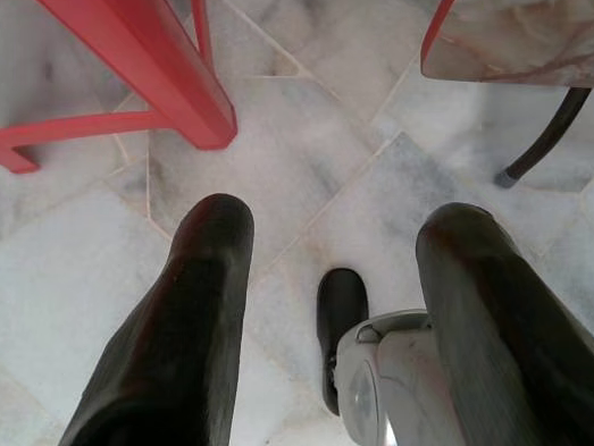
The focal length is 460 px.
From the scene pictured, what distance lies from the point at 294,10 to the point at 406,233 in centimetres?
37.4

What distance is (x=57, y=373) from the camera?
2.139 feet

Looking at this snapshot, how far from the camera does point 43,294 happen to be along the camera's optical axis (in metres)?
0.66

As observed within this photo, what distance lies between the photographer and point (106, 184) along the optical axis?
2.189 feet

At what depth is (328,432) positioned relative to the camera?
0.64 meters

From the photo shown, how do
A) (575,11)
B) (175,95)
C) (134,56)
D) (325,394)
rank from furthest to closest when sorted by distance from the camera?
(325,394), (175,95), (134,56), (575,11)

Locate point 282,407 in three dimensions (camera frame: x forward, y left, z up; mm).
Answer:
(639, 21, -256)

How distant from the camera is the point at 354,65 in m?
0.68

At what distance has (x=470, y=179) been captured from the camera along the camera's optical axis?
2.177 ft

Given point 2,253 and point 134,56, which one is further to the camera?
point 2,253

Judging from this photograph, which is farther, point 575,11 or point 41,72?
point 41,72

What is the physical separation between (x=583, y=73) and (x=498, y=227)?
1.249ft

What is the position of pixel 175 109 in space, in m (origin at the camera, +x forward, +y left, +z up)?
(0.516, 0.138, 0.129)

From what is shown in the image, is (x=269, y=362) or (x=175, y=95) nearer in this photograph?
(x=175, y=95)

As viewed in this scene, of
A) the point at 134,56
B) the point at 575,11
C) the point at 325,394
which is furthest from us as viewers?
the point at 325,394

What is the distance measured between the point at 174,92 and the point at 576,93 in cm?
44.7

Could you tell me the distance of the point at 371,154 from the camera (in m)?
0.67

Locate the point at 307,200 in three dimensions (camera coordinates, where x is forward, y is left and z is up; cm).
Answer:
(66.3, -1.4, 3.3)

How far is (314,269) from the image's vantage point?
656 millimetres

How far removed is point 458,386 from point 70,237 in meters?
0.68

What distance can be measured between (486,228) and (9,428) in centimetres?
76.6

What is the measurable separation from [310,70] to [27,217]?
0.47 m

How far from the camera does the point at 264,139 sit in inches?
26.40
